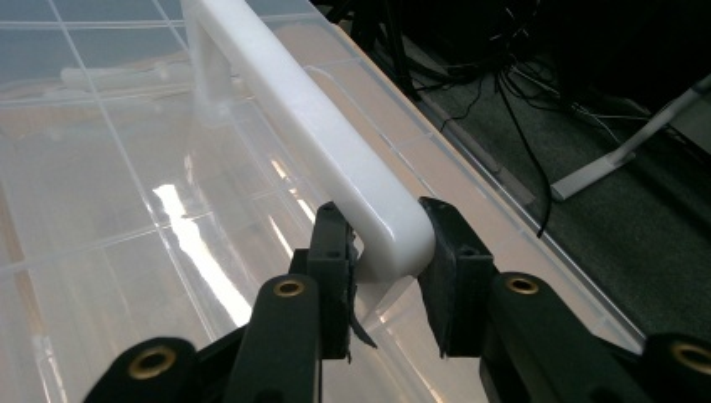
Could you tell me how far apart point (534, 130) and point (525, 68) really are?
1.4 ft

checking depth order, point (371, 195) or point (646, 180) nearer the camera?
Point (371, 195)

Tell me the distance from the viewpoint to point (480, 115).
4.9 ft

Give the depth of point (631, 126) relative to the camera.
5.1 ft

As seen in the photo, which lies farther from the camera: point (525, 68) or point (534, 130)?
Point (525, 68)

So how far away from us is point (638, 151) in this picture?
5.0 ft

